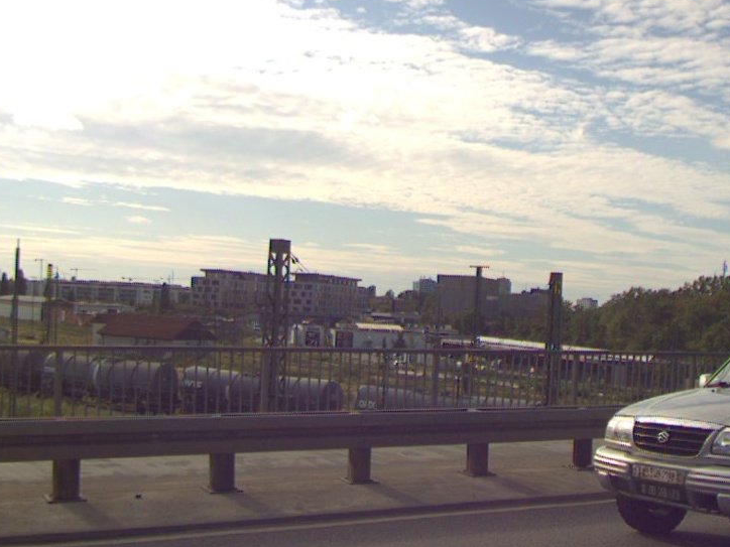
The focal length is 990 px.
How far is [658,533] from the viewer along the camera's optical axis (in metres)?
7.27

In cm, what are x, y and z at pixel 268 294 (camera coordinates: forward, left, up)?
(2313, 224, -49)

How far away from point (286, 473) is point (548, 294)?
30006 millimetres

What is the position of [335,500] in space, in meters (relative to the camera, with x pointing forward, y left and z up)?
(8.26, 0.25, -1.84)

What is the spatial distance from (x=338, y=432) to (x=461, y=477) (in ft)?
4.41

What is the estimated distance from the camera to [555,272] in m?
37.9

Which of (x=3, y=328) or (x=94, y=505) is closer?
(x=3, y=328)

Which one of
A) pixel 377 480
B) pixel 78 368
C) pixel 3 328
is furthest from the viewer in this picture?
pixel 78 368

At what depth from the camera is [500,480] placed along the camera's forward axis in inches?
365

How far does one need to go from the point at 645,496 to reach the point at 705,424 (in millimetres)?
999

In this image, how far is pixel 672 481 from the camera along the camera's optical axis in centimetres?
671

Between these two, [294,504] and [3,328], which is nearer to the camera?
[3,328]

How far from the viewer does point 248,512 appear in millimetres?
7786

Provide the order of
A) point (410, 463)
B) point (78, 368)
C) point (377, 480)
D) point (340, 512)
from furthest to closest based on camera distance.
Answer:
1. point (78, 368)
2. point (410, 463)
3. point (377, 480)
4. point (340, 512)

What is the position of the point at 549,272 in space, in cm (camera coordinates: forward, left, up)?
(3768, -698, 1)

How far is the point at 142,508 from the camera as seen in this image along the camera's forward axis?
7696 millimetres

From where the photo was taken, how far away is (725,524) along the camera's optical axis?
780cm

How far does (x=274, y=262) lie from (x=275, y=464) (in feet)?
44.7

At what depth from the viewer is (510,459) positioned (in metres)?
10.3

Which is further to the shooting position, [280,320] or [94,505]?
[280,320]

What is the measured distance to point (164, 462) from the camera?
365 inches

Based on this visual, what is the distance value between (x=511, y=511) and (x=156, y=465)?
331 cm

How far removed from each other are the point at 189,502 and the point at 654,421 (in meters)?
3.65
